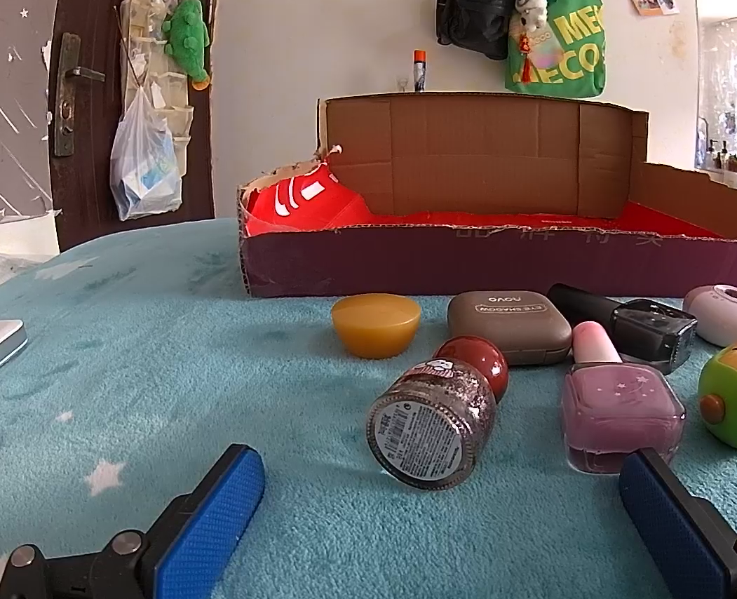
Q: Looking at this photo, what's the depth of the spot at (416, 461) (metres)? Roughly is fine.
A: The camera is 0.10 metres from the spot at (416, 461).
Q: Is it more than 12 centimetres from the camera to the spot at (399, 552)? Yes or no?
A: No
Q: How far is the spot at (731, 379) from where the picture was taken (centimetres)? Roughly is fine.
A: That's 9 centimetres.
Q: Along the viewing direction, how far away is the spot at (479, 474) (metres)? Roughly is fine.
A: Approximately 0.11 metres.
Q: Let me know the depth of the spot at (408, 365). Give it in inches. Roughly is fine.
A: It's roughly 7 inches from the lens.
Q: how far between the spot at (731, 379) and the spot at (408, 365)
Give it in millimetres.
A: It comes to 118 millimetres.
